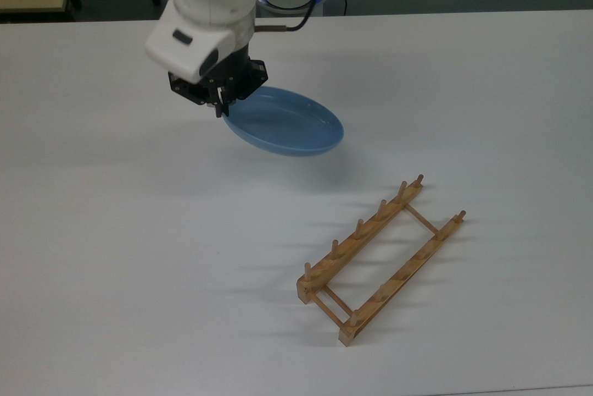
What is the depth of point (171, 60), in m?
0.50
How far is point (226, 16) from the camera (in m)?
0.49
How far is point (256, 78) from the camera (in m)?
0.66
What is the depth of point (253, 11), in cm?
52.3
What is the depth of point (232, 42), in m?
0.53
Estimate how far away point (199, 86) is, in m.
0.67
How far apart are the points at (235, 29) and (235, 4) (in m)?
0.03
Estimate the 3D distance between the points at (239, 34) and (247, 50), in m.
0.06
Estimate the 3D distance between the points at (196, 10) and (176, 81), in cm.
15.5
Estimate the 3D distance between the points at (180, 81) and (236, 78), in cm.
7.2
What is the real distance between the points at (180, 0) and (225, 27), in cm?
4.9
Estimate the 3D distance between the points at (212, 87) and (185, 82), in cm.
3.5
